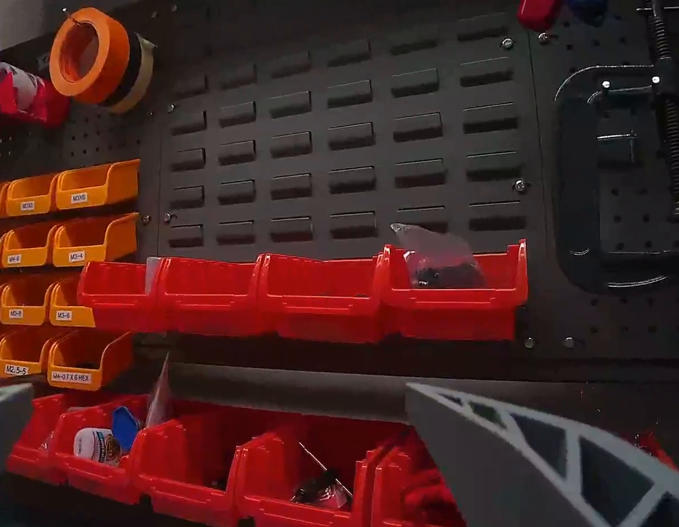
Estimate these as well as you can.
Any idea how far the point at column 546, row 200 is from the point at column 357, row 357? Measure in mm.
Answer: approx 247 millimetres
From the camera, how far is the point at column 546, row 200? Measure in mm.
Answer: About 559 millimetres.
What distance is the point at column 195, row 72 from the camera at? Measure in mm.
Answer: I'd estimate 703 millimetres.
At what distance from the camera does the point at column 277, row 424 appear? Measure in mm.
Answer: 568 millimetres or so.
